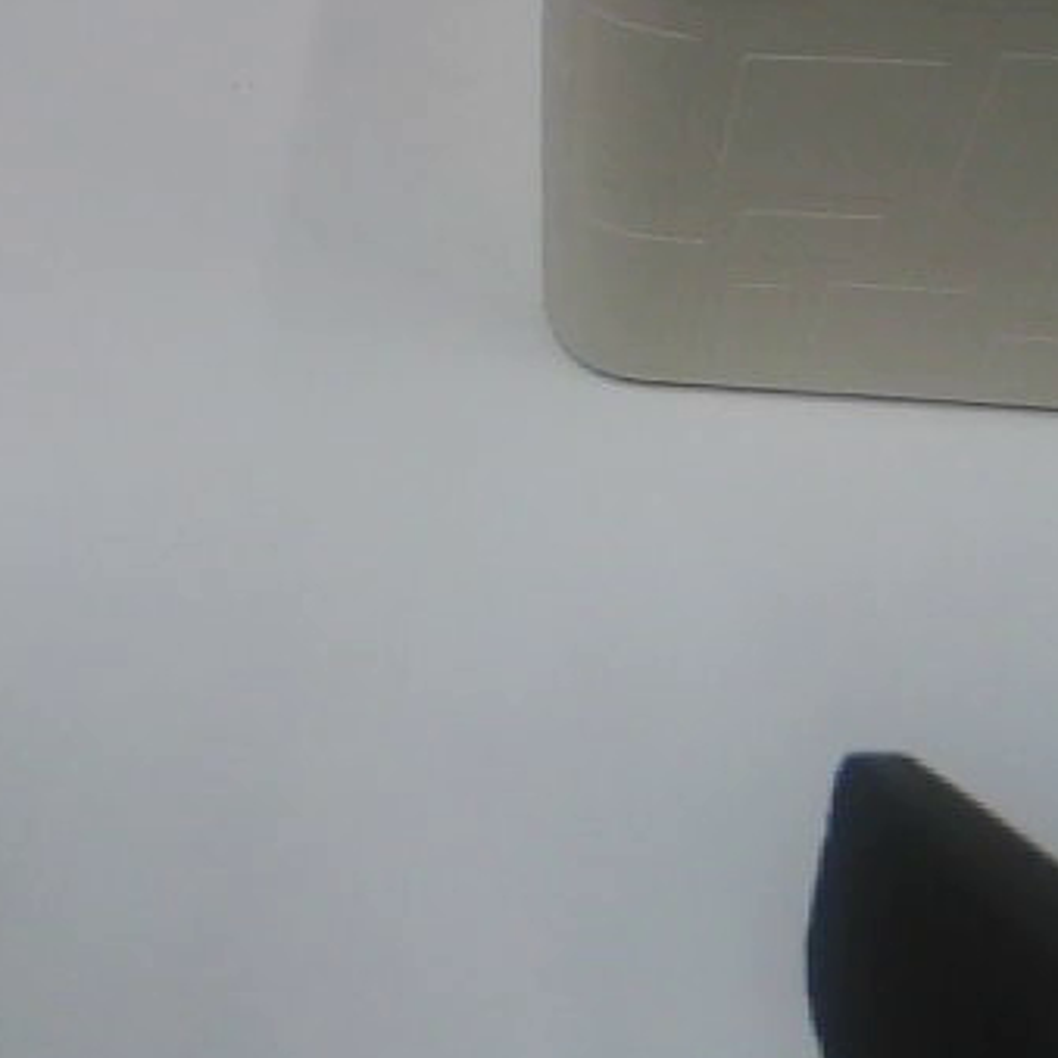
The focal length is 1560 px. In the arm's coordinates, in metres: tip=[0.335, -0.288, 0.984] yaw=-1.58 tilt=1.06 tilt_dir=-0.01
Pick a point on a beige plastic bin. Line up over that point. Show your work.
Beige plastic bin: pixel (940, 145)
Going straight down, the gripper lands: below the image
Offset right in the image ≈ 0.146 m
Offset up in the image ≈ 0.257 m
Image right, in the arm's axes = (cos(yaw), sin(yaw)) = (cos(-1.58), sin(-1.58)) = (-0.009, -1.000)
Image up, in the arm's axes = (-sin(yaw), cos(yaw)) = (1.000, -0.009)
Move = offset right × image right + offset up × image up = 0.146 × (-0.009, -1.000) + 0.257 × (1.000, -0.009) = (0.256, -0.148) m
Goal = tip + move = (0.335, -0.288) + (0.256, -0.148) = (0.591, -0.436) m
Distance to move = √(0.256² + (-0.148)²) = 0.296 m
Lined up to begin with (within 0.02 m)? 0.296 ≥ 0.02, so no
